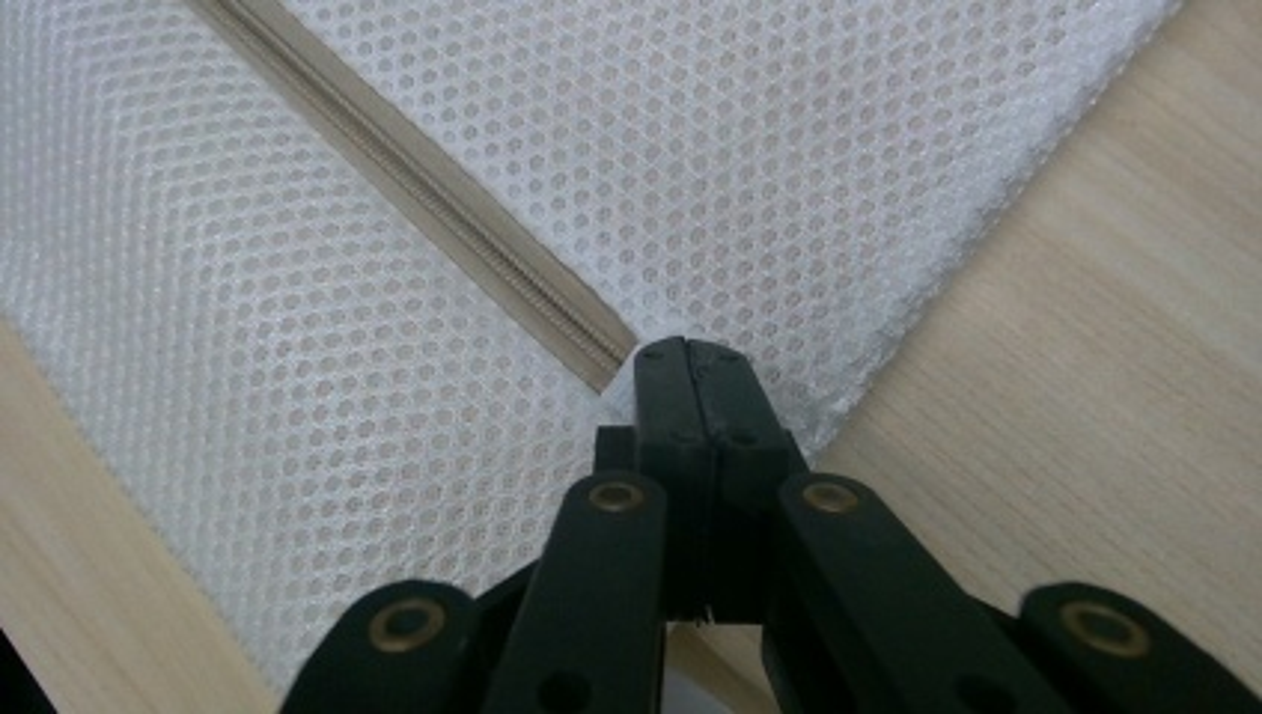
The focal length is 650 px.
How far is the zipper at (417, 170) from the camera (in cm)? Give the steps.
Physical span ≈ 1.4 cm
Edges: (390, 200), (439, 148)
Span in the image = √((439 − 390)² + (200 − 148)²) = 71 px
Depth = focal length × physical span ÷ span in the image = 650 × 1.4 ÷ 71 = 12.8 cm
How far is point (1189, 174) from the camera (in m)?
0.105
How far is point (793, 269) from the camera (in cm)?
10.6
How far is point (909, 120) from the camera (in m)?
0.111
